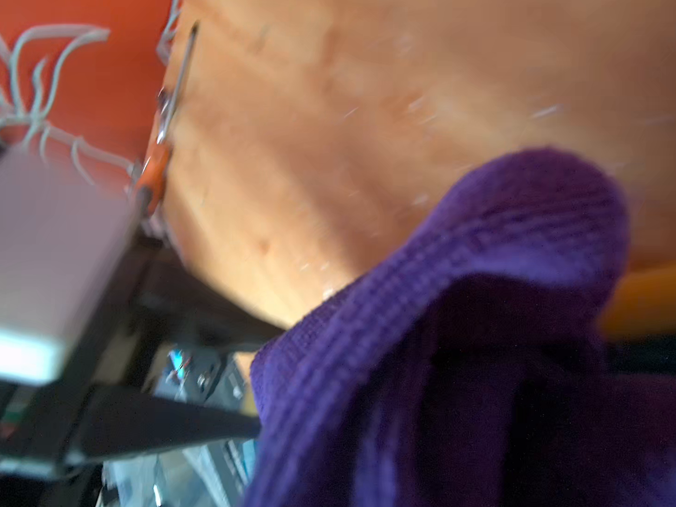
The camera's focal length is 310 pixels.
viewer distance to point <346, 198>: 23.7cm
depth reading for point <402, 210>: 20.4cm
less depth (point <175, 9> vs point <309, 154>): Point <309, 154>
point <170, 416> depth: 9.8cm
point <281, 200> range from camera: 29.0cm
